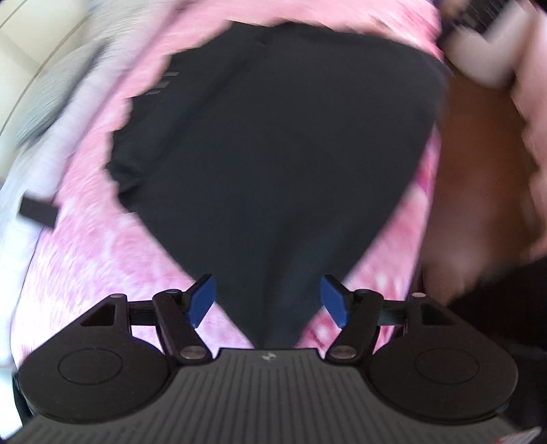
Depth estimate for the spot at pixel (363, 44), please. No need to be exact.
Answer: 33 centimeters
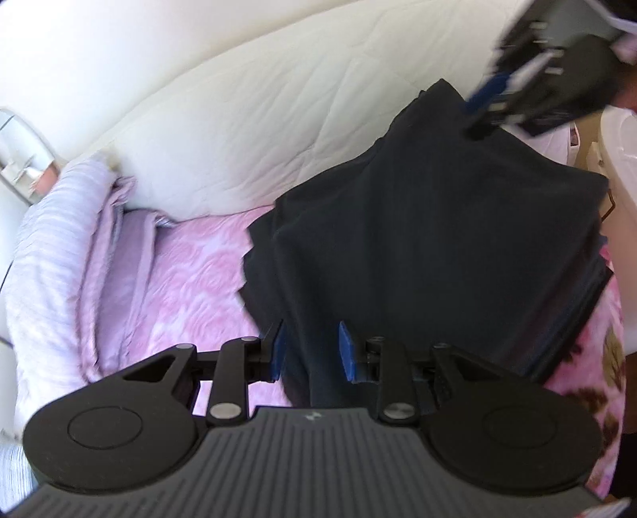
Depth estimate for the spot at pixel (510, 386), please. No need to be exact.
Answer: 6 centimeters
